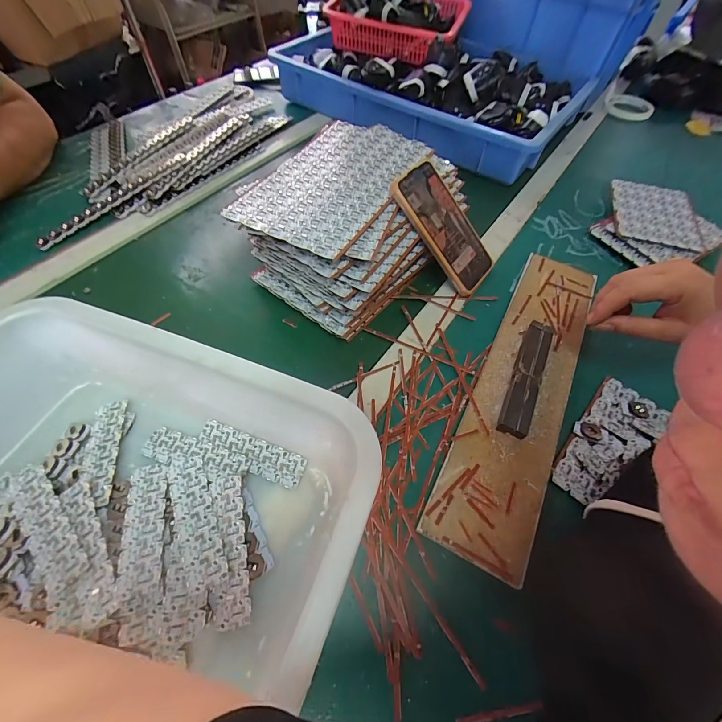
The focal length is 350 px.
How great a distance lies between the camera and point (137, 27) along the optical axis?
142.9 centimetres

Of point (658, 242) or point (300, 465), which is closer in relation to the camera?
point (300, 465)

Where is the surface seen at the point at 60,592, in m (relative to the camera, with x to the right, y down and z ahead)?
(-0.219, 0.169, 0.258)

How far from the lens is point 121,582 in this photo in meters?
0.257

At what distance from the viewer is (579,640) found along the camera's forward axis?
0.262 meters

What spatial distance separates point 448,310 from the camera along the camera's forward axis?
1.455ft

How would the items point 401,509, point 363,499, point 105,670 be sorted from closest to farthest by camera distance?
point 105,670, point 363,499, point 401,509

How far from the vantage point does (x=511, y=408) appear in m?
0.344

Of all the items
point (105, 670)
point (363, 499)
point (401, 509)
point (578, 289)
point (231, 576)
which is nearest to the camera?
point (105, 670)

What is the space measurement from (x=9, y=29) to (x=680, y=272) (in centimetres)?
195.9

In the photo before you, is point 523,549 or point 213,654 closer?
point 213,654

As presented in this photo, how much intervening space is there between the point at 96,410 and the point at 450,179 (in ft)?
1.651

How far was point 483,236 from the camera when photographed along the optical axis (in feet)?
1.727

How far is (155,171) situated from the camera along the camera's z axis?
562 mm

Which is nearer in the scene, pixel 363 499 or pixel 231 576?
pixel 363 499

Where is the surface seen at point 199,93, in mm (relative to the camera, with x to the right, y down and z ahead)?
(-350, -579, 767)

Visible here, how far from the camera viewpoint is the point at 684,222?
0.528 meters

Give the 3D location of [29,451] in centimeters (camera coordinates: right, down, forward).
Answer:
(-31.3, 8.6, 33.4)

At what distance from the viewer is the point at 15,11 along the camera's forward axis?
1133 mm

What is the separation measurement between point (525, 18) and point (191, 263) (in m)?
0.826

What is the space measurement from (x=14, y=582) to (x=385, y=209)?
474 millimetres

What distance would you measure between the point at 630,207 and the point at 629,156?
25.7cm

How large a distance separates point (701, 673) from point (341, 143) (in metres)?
0.609
